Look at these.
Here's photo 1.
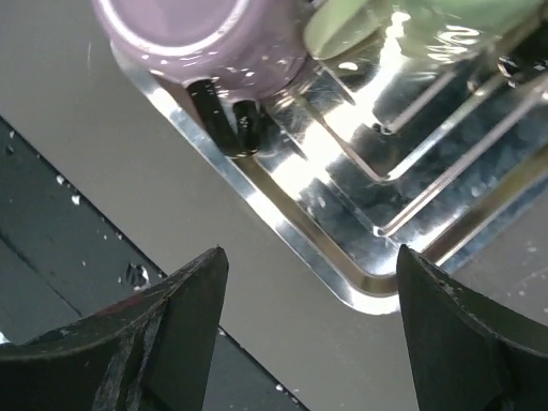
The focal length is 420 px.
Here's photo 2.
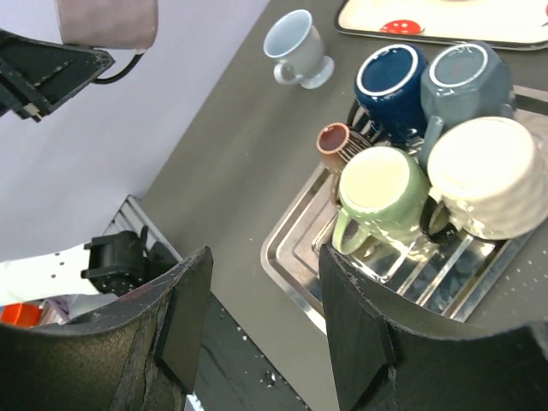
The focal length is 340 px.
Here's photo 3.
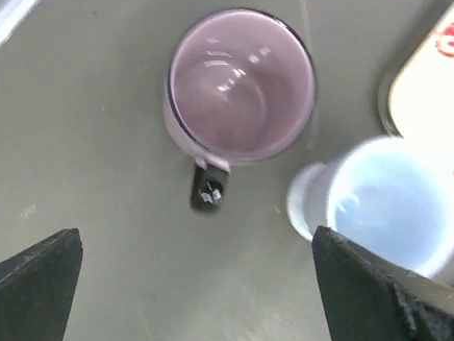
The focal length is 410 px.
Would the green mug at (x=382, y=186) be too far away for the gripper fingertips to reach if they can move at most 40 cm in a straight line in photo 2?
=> No.
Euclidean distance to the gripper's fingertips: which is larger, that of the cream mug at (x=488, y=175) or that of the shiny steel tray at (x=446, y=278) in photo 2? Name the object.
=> shiny steel tray
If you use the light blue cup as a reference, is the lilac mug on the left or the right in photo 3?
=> left
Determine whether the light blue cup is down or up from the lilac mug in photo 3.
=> down
